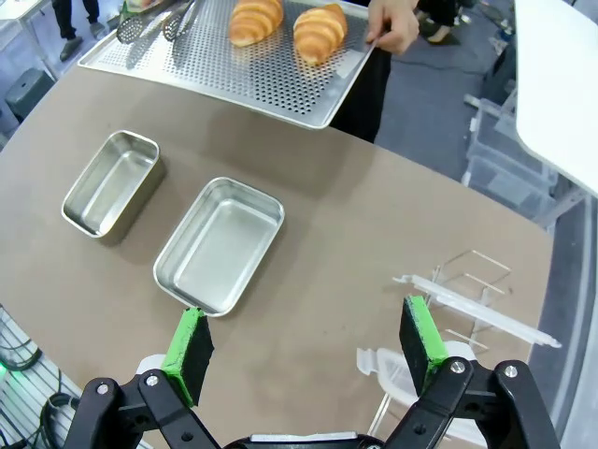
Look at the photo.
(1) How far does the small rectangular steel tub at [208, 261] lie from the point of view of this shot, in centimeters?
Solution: Approximately 49.5 centimeters.
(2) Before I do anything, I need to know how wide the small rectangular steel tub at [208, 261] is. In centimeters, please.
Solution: Approximately 12.7 centimeters.
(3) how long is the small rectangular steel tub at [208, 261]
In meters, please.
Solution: Approximately 0.191 meters.
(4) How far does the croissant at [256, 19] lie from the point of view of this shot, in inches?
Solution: Approximately 15.1 inches.
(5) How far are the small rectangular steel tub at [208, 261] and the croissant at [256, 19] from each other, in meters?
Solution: Approximately 0.351 meters.
